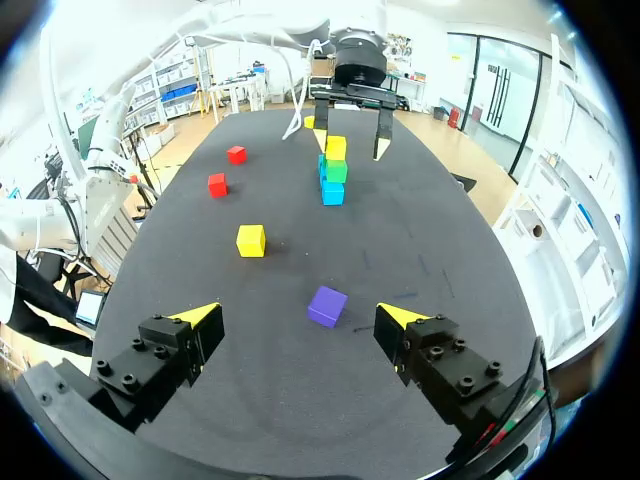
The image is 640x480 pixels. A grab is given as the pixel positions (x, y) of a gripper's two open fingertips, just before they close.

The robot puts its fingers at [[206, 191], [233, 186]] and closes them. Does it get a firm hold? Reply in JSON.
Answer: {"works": true}

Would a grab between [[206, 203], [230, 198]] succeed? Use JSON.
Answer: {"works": false, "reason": "misses"}

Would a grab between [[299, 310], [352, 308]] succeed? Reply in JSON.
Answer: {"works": true}

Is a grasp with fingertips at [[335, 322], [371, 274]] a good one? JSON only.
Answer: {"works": false, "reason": "finger_hits_object"}

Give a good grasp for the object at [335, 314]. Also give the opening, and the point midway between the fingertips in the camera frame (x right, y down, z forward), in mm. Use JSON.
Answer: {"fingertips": [[305, 300], [349, 320]], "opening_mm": 52, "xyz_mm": [20, 82, 211]}

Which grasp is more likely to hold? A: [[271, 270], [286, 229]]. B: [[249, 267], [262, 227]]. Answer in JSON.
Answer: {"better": "B", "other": "misses"}

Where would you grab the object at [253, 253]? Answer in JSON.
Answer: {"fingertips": [[234, 246], [273, 245]]}

